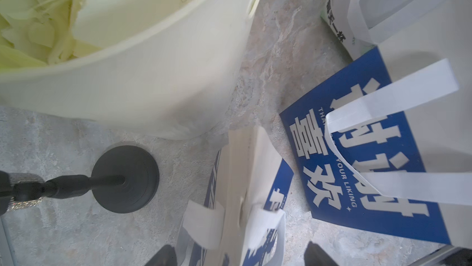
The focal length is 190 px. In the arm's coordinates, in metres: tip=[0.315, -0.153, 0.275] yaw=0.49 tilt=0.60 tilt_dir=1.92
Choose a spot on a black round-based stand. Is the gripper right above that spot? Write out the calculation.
Black round-based stand: at (125, 178)
Going straight down, the gripper lands at: (242, 249)
Offset right in the picture ~ -0.178 m
Offset up in the picture ~ 0.023 m
Picture right, in the arm's axes = (cos(yaw), sin(yaw)) = (cos(0.49), sin(0.49)) = (0.882, 0.471)
Picture up, in the arm's axes = (-sin(yaw), cos(yaw)) = (-0.471, 0.882)
Move = offset right * picture right + offset up * picture up = -0.178 * (0.882, 0.471) + 0.023 * (-0.471, 0.882) = (-0.168, -0.064) m
Target = tip + move = (0.315, -0.153) + (-0.168, -0.064) = (0.147, -0.217) m
Distance to move = sqrt((-0.168)**2 + (-0.064)**2) = 0.180 m
Lined up (within 0.02 m)? 0.180 >= 0.02, so no
